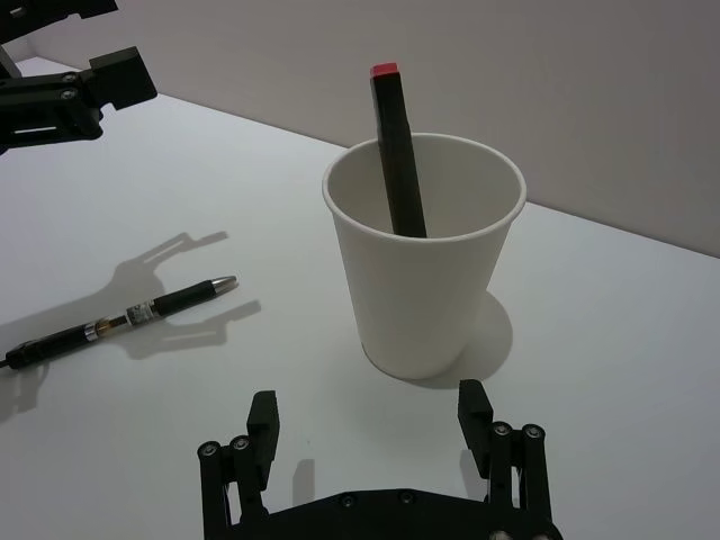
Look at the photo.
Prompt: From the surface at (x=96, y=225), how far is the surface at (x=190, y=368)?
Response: 19.5 cm

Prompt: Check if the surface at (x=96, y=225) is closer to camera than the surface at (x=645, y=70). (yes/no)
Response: no

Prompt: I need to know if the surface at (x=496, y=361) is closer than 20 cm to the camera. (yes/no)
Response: no

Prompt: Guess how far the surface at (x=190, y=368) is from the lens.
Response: 27.5 cm

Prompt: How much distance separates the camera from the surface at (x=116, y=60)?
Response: 17.3 cm

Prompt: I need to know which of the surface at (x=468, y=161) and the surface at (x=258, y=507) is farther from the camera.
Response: the surface at (x=468, y=161)

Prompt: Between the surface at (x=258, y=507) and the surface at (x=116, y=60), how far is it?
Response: 17.2 cm

